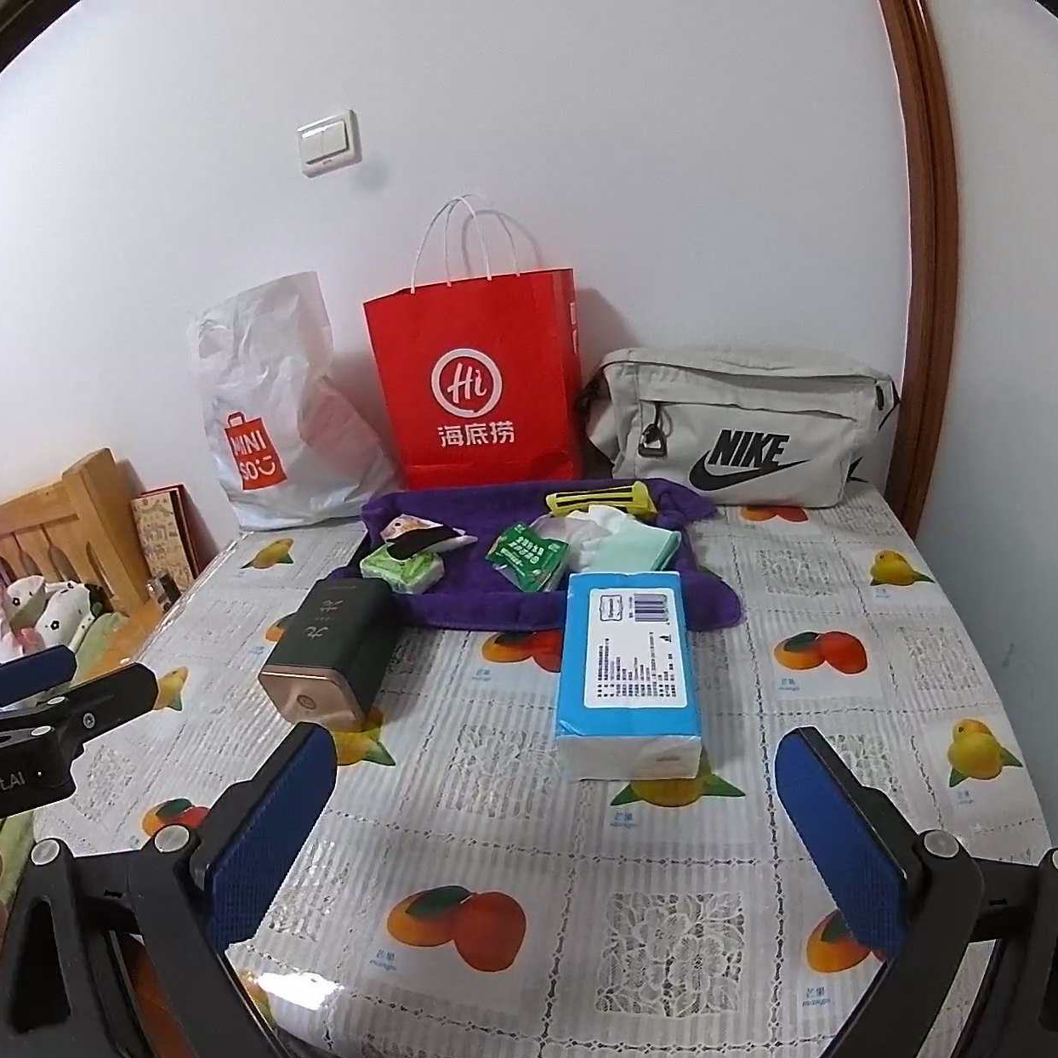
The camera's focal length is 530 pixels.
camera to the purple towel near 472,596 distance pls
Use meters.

approx. 0.445 m

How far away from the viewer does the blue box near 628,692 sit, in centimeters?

approx. 31.9 cm

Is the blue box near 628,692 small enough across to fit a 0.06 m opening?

no

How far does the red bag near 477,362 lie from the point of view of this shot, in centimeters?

approx. 55.3 cm

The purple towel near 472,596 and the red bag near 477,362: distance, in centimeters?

approx. 28.1 cm

